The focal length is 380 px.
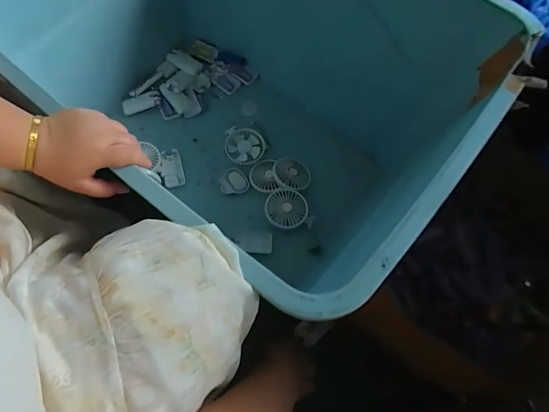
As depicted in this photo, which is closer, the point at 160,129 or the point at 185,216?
the point at 185,216

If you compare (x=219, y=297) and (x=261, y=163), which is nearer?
(x=219, y=297)

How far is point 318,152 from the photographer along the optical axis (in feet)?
2.870

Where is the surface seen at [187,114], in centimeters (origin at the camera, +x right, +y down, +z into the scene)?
(-21.0, -22.0, 87.4)

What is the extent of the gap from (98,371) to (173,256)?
11.3cm

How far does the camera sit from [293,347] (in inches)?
26.34

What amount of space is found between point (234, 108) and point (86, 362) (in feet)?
2.320

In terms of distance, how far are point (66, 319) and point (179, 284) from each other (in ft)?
0.334

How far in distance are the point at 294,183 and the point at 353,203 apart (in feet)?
0.445

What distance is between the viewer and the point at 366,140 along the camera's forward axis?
2.759 feet

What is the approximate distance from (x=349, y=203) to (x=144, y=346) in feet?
2.025

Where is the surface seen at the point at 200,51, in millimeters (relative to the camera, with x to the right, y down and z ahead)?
(-188, -389, 917)

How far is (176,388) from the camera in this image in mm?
316

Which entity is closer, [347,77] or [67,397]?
[67,397]

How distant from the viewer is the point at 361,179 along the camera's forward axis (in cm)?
84.5

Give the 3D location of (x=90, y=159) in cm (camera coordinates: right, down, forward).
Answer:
(-20.5, -5.2, 39.0)

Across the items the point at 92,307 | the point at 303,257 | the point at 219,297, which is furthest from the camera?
the point at 303,257

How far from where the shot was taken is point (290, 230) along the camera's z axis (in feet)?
2.572

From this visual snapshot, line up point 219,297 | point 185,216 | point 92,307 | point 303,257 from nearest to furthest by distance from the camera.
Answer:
1. point 92,307
2. point 219,297
3. point 185,216
4. point 303,257

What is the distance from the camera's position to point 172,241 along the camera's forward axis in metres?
0.351

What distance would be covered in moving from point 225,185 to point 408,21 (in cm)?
45.2

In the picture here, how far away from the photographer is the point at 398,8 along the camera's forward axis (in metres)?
0.664

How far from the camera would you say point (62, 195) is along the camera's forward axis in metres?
0.538
